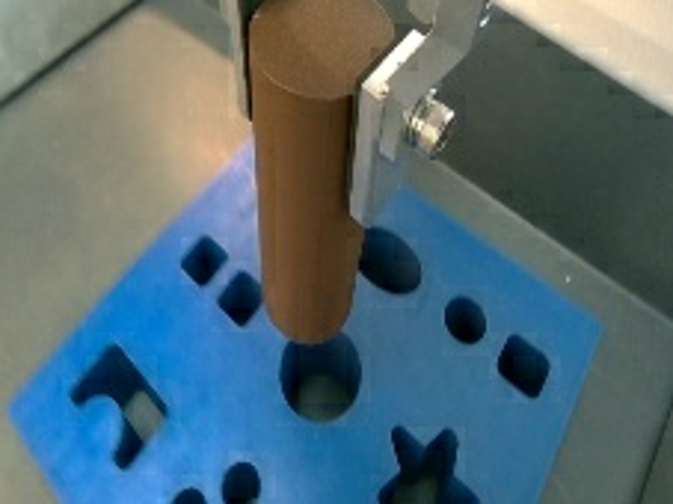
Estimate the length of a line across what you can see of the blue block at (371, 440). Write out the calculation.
Physical size ~ 24.6 cm
Endpoints: (77, 328), (534, 502)
Apparent size = sqrt((534 - 77)**2 + (502 - 328)**2) = 489 px
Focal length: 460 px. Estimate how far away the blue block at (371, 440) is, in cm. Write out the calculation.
Depth = focal length * physical size / apparent size = 460 * 24.6 / 489 = 23.1 cm
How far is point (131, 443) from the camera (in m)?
0.25
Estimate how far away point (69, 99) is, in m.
0.45
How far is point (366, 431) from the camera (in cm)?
22.9
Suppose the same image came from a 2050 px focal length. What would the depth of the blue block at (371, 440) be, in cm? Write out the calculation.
Depth = focal length * physical size / apparent size = 2050 * 24.6 / 489 = 103.1 cm
